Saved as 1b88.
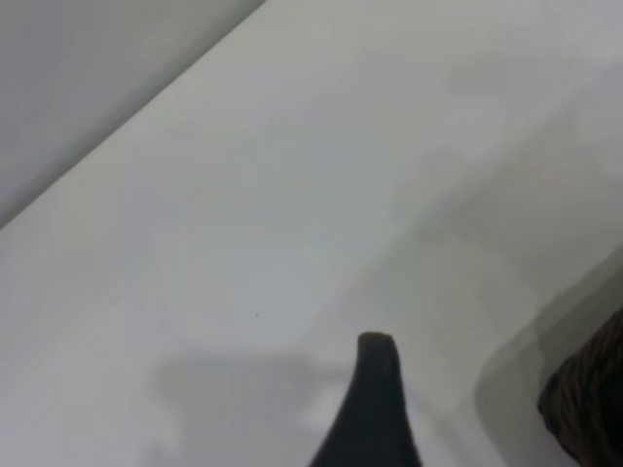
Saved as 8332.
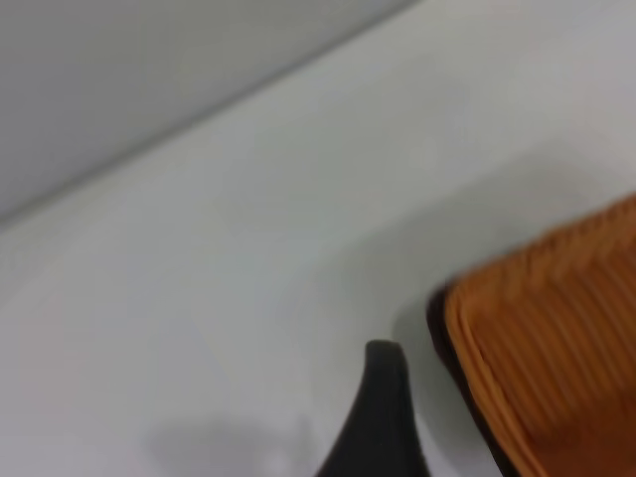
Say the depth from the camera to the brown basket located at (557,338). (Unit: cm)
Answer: 55.6 centimetres.
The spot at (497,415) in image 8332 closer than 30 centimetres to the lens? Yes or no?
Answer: No.
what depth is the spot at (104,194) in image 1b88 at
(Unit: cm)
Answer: 41.5 centimetres.
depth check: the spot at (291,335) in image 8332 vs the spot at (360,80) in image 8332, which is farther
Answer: The spot at (360,80) in image 8332.
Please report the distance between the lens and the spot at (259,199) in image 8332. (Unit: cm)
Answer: 63.2 centimetres.
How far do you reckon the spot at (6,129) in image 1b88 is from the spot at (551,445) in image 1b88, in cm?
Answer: 40.6 centimetres.
